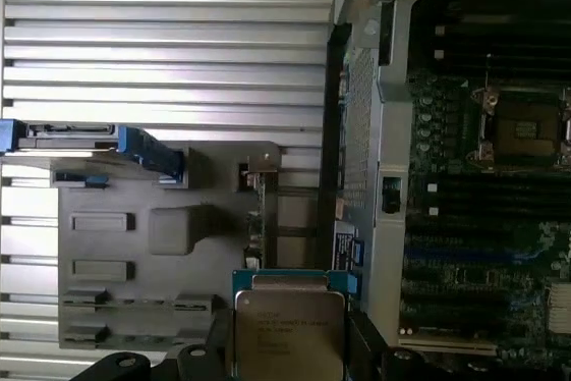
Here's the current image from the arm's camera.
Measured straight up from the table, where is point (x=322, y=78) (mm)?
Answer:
It's 0 mm up.
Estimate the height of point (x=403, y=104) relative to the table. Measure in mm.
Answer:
It's 167 mm up.
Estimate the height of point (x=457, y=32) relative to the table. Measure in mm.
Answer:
It's 19 mm up.
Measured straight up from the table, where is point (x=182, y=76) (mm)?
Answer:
It's 0 mm up.
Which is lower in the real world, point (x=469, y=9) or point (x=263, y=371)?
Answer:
Point (x=469, y=9) is lower.
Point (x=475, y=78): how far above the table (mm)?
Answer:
Its height is 16 mm.
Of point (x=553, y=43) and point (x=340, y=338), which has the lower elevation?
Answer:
It's point (x=553, y=43).
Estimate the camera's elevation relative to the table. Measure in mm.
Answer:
It's 386 mm up.
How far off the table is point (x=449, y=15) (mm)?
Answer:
It's 30 mm up.
